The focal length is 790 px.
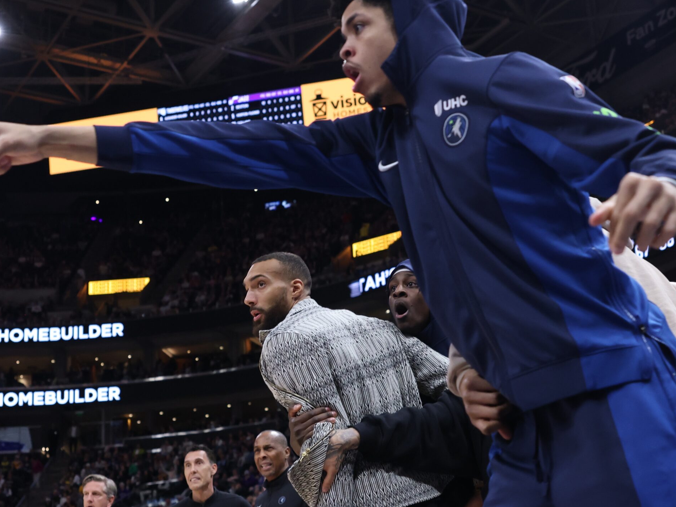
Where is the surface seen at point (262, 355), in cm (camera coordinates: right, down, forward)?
(-26, 36, 276)

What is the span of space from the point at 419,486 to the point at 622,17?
79.2 ft

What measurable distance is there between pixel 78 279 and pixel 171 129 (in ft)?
102

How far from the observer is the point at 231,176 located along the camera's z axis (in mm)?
1962

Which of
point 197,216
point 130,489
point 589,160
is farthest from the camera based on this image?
point 197,216

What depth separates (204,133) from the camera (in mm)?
1927

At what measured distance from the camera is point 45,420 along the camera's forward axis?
27.7 metres

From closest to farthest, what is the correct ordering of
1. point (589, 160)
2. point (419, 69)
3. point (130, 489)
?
point (589, 160) < point (419, 69) < point (130, 489)

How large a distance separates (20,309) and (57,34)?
11.5 meters

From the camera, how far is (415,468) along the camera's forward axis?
2.62 metres

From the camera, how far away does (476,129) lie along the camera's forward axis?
1594mm

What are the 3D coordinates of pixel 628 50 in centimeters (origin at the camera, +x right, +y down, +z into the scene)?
(768, -538, 2111)

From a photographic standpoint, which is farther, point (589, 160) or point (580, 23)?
point (580, 23)

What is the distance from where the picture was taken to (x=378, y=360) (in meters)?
2.73

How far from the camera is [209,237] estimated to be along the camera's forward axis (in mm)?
32380

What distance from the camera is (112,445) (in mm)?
24970

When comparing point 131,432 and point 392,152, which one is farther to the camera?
point 131,432

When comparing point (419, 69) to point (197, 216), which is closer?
point (419, 69)

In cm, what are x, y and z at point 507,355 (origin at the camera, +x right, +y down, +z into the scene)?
(32, 19, 151)

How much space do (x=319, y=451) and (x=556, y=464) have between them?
1.02m

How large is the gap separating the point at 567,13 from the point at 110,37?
1477 cm

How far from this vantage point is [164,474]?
2186cm

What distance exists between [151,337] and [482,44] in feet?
49.5
